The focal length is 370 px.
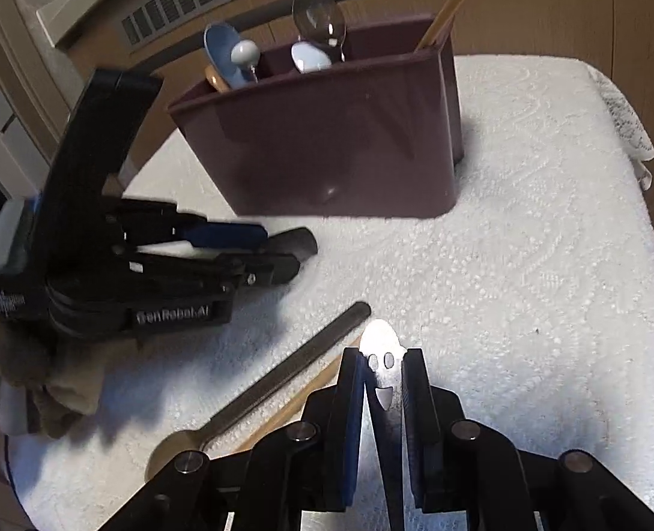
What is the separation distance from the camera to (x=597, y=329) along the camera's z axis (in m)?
0.138

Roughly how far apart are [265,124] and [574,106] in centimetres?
25.9

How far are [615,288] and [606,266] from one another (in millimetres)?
15

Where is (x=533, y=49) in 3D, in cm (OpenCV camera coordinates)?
(23.4, -26.0, 33.2)

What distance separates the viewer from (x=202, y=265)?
0.168m

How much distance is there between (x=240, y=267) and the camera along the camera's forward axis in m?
0.184

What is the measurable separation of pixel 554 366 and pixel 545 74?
0.314m

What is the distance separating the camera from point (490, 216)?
205 millimetres

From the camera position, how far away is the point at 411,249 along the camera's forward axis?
210mm

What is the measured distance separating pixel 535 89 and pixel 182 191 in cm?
36.6

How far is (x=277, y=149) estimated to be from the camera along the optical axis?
216mm

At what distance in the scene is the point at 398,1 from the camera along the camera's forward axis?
13.93 inches

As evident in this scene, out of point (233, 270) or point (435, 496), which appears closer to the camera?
point (435, 496)

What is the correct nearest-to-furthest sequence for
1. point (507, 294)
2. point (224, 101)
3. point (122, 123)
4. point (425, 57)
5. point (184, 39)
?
point (122, 123) < point (425, 57) < point (507, 294) < point (224, 101) < point (184, 39)

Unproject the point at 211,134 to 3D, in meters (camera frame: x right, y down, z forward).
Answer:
(-0.078, -0.085, 0.225)

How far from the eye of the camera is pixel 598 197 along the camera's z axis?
182 millimetres

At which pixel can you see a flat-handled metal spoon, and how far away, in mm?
[265,384], 185 mm

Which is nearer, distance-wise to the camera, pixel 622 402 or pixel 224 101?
pixel 622 402

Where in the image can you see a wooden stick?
(303, 394)
